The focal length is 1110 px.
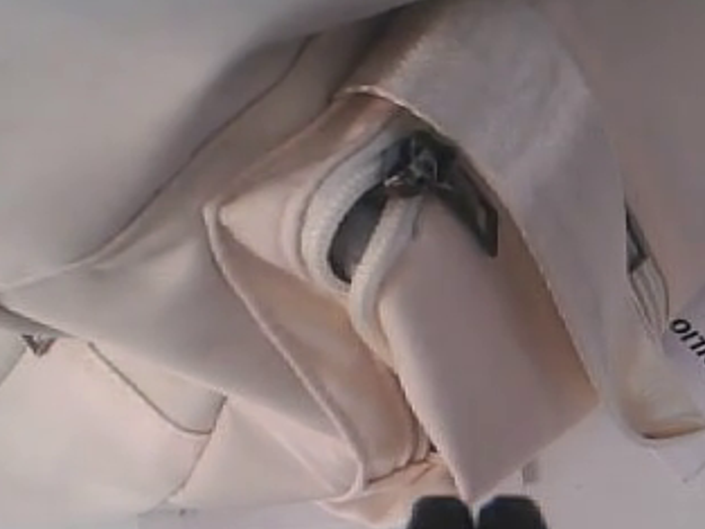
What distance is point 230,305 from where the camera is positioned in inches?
7.91

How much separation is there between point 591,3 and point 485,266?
0.202 feet

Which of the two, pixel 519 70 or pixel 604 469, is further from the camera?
pixel 604 469

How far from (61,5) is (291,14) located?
3.4 centimetres

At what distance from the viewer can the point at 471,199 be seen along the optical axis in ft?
0.676

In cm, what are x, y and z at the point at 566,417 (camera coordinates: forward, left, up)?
(25.6, -5.0, -3.6)

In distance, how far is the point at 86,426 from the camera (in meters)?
0.283

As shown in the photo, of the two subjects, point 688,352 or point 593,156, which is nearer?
point 593,156

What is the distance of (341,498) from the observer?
270 millimetres

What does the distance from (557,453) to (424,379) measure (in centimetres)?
13.1

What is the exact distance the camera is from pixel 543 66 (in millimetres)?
214

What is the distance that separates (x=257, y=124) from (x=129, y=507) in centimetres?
13.6

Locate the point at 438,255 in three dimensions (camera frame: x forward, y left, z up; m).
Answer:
(0.202, -0.016, 0.002)

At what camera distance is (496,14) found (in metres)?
0.206

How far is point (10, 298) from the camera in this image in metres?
0.191

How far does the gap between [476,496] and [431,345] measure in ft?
0.142

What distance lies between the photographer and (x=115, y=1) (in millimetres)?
175

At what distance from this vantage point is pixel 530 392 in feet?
0.786

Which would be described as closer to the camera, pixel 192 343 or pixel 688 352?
pixel 192 343

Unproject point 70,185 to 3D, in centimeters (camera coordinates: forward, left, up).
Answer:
(18.0, 4.4, 1.2)

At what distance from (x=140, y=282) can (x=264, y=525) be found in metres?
0.149
